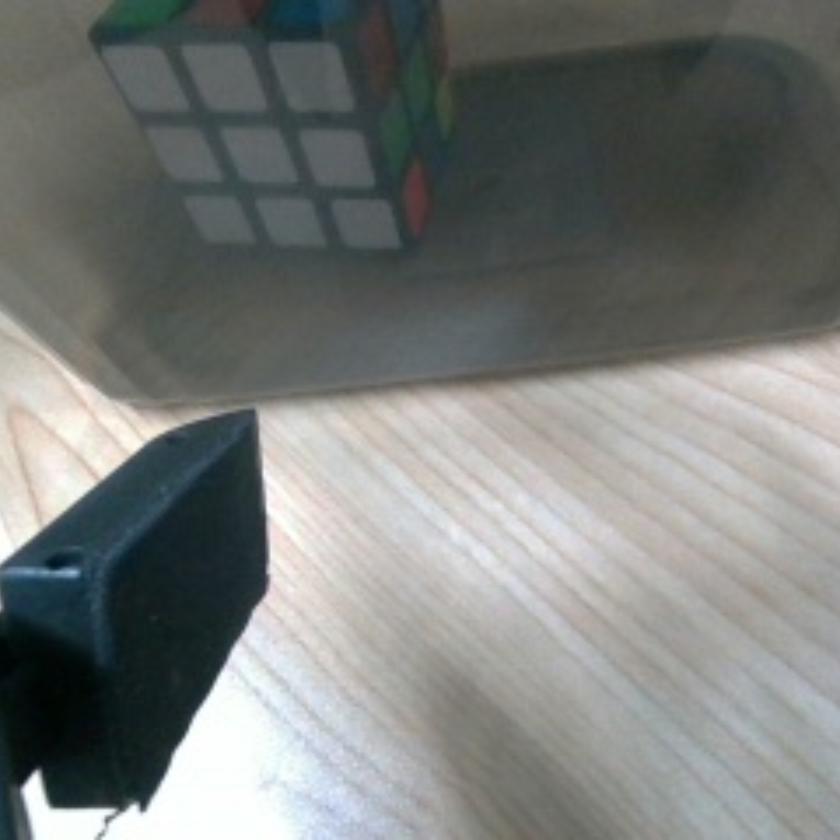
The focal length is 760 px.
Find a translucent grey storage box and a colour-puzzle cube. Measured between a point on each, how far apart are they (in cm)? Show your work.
Translucent grey storage box: pixel (278, 197), depth ≈ 11.9 cm
Colour-puzzle cube: pixel (285, 92), depth ≈ 10.4 cm
Offset in the image plane ≈ 1.1 cm
Depth offset = 11.9 − 10.4 = 1.5 cm
Distance = √(offset in the image plane² + depth offset²) = √(1.1² + 1.5²) = 1.9 cm
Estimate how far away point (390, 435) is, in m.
0.160
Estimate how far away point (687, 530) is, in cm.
14.1
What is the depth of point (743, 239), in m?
0.135
